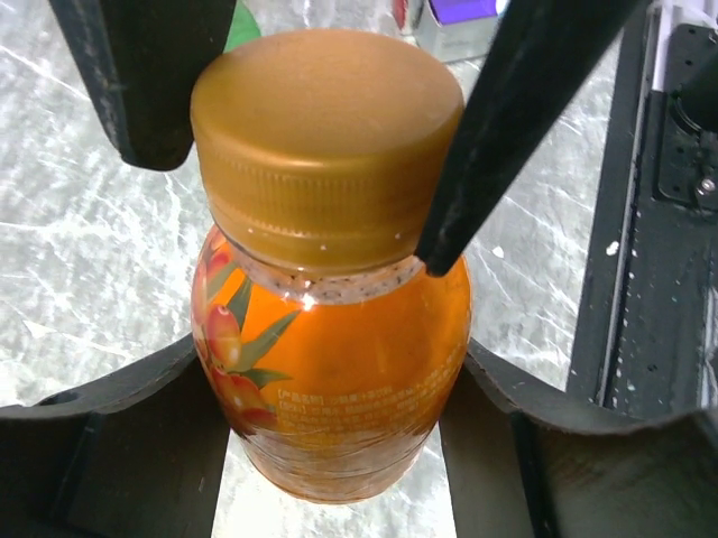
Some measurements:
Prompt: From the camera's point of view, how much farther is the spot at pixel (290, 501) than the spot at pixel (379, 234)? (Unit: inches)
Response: Around 10.0 in

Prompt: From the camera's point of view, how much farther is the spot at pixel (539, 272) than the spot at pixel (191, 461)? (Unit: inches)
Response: Around 10.4 in

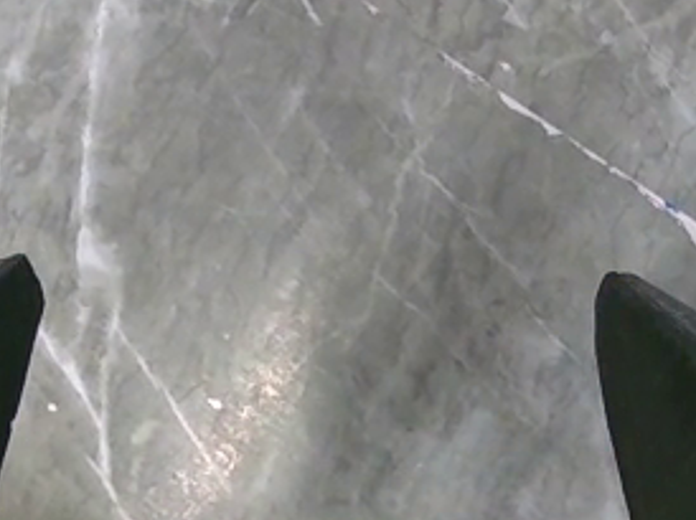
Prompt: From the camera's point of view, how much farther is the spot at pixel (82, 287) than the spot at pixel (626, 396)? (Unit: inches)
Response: Around 6.8 in

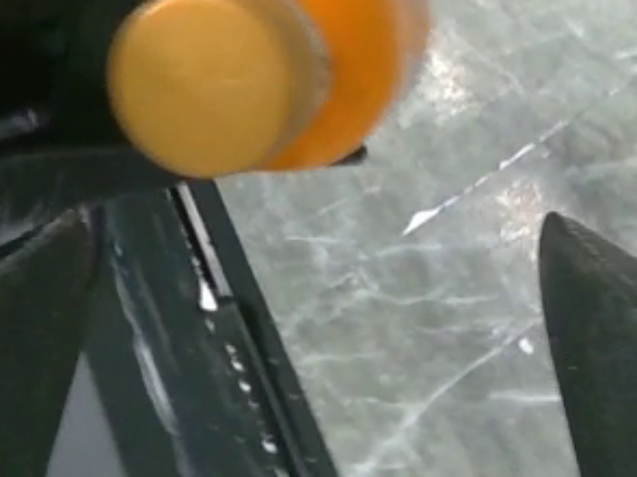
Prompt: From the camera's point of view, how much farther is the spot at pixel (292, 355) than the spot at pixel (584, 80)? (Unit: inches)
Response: Around 3.8 in

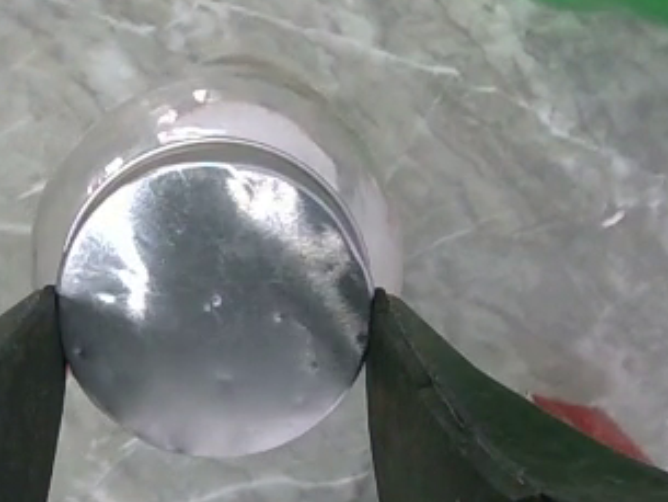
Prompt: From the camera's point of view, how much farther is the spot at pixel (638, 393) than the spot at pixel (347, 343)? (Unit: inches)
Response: Around 8.5 in

